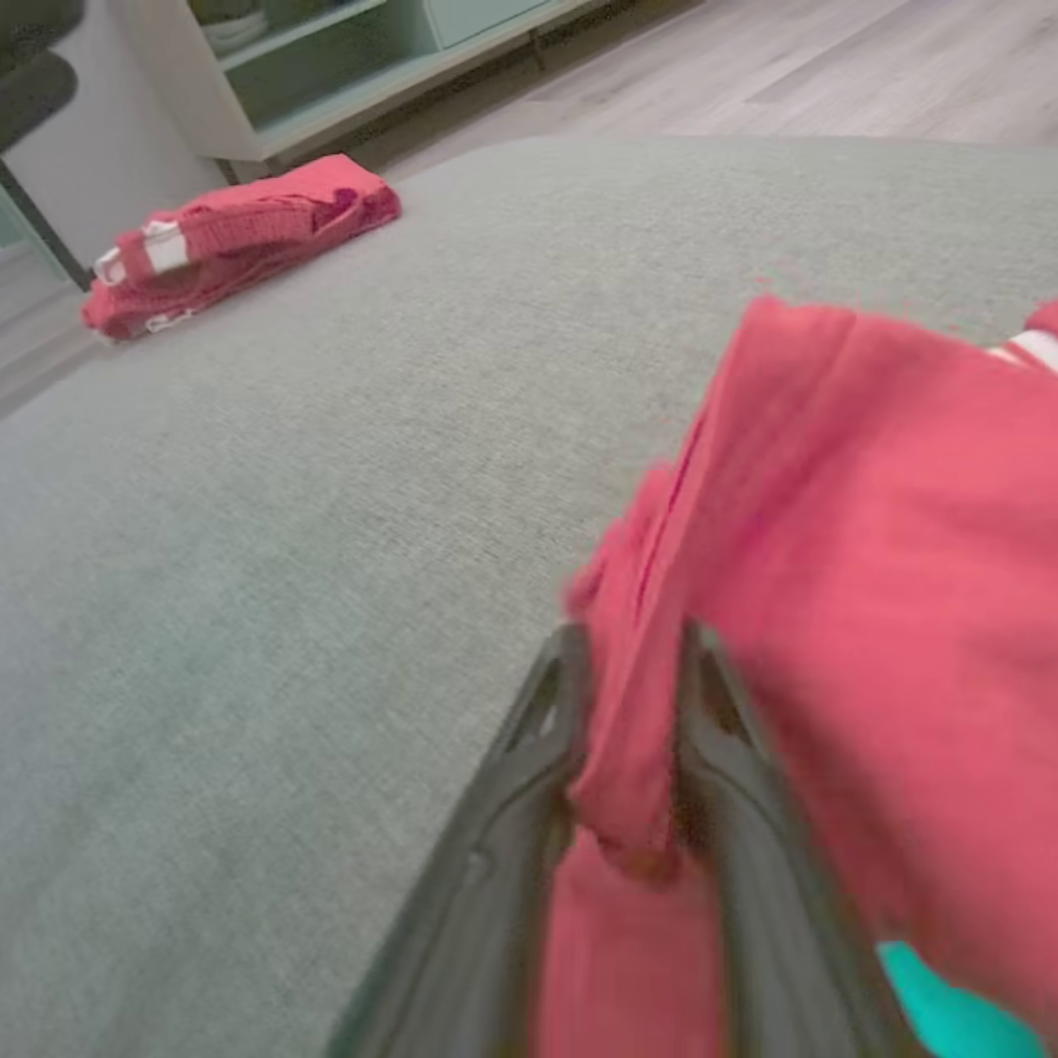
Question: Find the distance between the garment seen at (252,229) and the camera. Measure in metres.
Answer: 0.365

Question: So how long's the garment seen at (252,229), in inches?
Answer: 7.1

